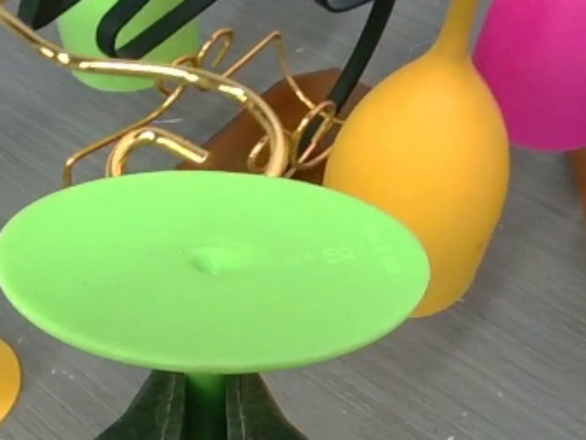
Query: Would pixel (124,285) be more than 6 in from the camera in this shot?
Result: No
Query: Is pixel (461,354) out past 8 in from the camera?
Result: Yes
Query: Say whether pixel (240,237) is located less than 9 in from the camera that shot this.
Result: Yes
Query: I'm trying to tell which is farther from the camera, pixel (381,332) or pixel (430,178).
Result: Looks like pixel (430,178).
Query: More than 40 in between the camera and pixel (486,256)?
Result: No
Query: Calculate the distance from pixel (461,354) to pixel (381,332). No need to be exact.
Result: ~13 in
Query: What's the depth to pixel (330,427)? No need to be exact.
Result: I'd estimate 16 in.
